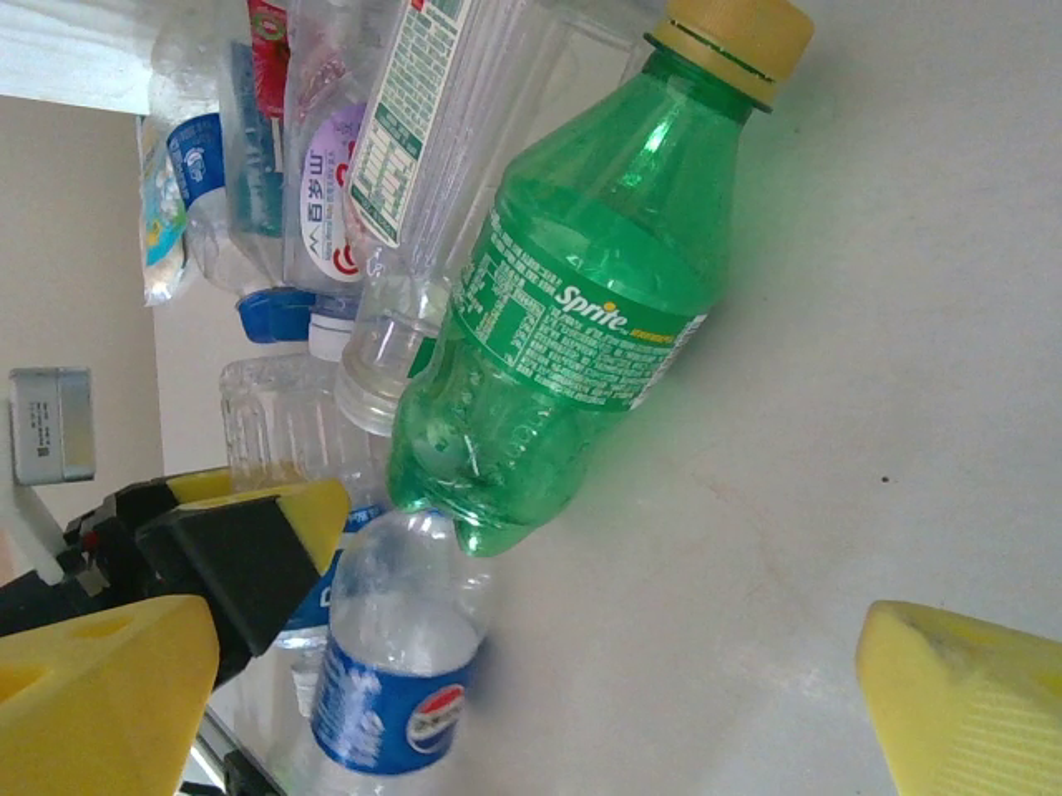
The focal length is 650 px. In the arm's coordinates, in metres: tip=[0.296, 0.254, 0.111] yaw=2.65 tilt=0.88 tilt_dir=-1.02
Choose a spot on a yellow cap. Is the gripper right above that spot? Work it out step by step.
Yellow cap: at (750, 42)
Where the gripper would land: (821, 516)
Error right in the image ≈ 0.000 m
Error up in the image ≈ 0.100 m
Image right, in the arm's axes = (cos(yaw), sin(yaw)) = (cos(2.65), sin(2.65)) = (-0.882, 0.472)
Image up, in the arm's axes = (-sin(yaw), cos(yaw)) = (-0.472, -0.882)
Move = error right × image right + error up × image up = 0.000 × (-0.882, 0.472) + 0.100 × (-0.472, -0.882) = (-0.047, -0.088) m
New position = tip + move = (0.296, 0.254) + (-0.047, -0.088) = (0.249, 0.166) m
Length of the move = √((-0.047)² + (-0.088)²) = 0.100 m
Lined up (within 0.02 m)? 0.100 ≥ 0.02, so no
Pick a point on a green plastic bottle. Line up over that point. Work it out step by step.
Green plastic bottle: at (594, 269)
Where the gripper would land: (821, 516)
Error right in the image ≈ -0.026 m
Error up in the image ≈ 0.057 m
Image right, in the arm's axes = (cos(yaw), sin(yaw)) = (cos(2.65), sin(2.65)) = (-0.882, 0.472)
Image up, in the arm's axes = (-sin(yaw), cos(yaw)) = (-0.472, -0.882)
Move = error right × image right + error up × image up = -0.026 × (-0.882, 0.472) + 0.057 × (-0.472, -0.882) = (-0.004, -0.063) m
New position = tip + move = (0.296, 0.254) + (-0.004, -0.063) = (0.292, 0.191) m
Length of the move = √((-0.004)² + (-0.063)²) = 0.063 m
Lined up before moving (within 0.02 m)? 0.063 ≥ 0.02, so no
